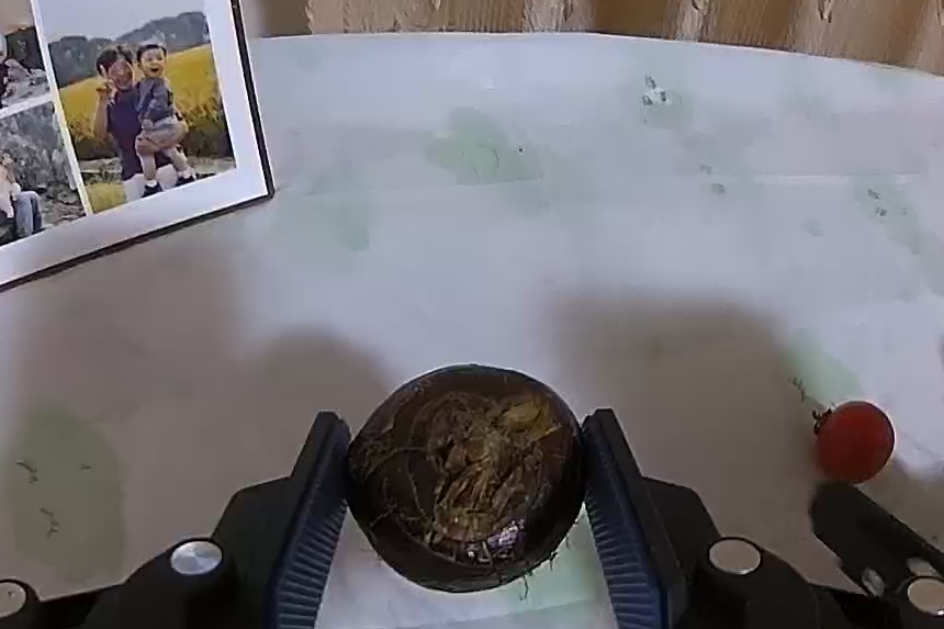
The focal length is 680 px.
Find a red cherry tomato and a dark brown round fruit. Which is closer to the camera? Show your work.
Red cherry tomato: pixel (853, 440), depth ≈ 19.6 cm
Dark brown round fruit: pixel (469, 464), depth ≈ 10.3 cm
Compare the depths: 10.3 < 19.6
Closer to the camera: dark brown round fruit
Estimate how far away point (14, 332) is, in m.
0.228
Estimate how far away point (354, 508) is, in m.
0.115
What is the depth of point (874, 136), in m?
0.377
